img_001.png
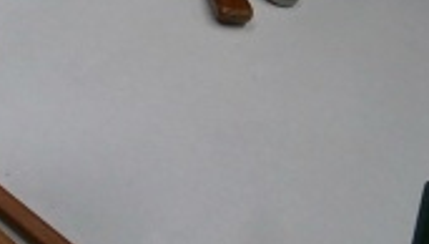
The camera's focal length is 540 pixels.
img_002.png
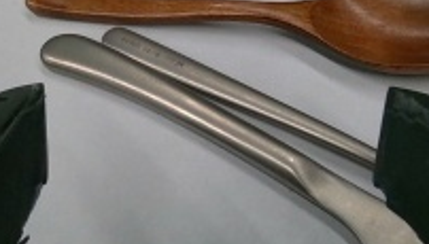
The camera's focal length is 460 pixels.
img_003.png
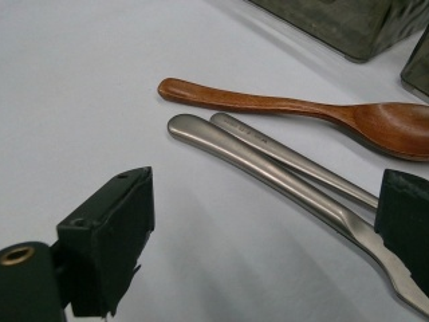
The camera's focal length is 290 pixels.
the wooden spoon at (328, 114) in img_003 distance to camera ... 0.160 m
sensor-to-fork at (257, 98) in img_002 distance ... 0.162 m
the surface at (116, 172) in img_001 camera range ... 0.168 m
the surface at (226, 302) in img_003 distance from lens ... 0.114 m
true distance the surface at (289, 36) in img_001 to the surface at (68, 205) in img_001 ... 0.132 m
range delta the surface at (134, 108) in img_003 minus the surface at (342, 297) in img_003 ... 0.073 m
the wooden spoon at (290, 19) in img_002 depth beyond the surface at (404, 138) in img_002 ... 0.085 m
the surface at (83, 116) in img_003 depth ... 0.182 m
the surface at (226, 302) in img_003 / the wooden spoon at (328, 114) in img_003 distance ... 0.111 m
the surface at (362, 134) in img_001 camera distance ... 0.211 m
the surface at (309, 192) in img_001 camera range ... 0.183 m
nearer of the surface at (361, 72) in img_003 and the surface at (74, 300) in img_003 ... The surface at (74, 300) in img_003
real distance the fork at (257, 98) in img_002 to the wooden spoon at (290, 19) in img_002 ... 0.036 m
